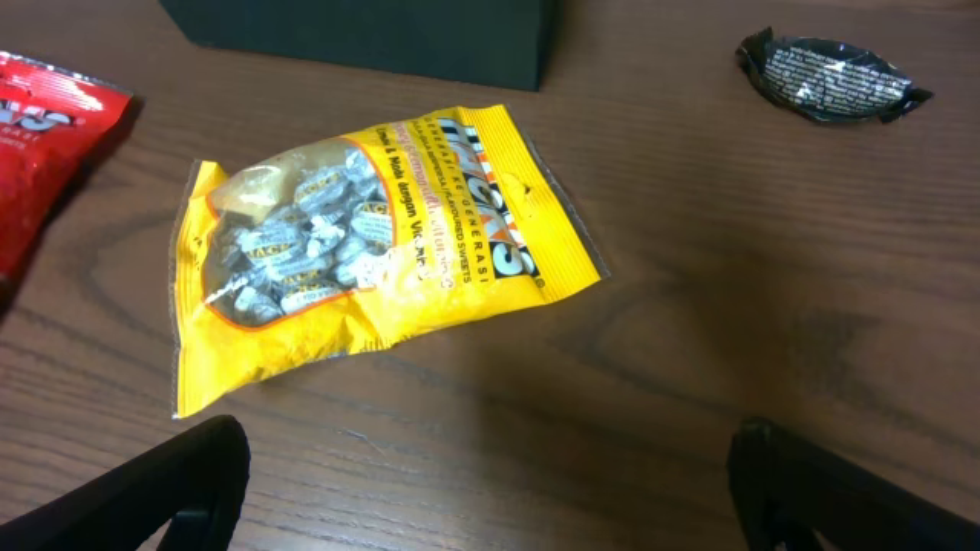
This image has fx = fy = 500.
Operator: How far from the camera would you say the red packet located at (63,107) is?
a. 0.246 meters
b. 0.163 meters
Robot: a.
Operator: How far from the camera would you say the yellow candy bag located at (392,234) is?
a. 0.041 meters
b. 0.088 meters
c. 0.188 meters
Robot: c.
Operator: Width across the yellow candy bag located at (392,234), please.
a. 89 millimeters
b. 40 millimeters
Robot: a.
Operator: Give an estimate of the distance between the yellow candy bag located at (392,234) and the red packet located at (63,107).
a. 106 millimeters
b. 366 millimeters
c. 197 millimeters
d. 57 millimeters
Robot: c.
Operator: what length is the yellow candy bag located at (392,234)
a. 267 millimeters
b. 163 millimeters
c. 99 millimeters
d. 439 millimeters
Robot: b.
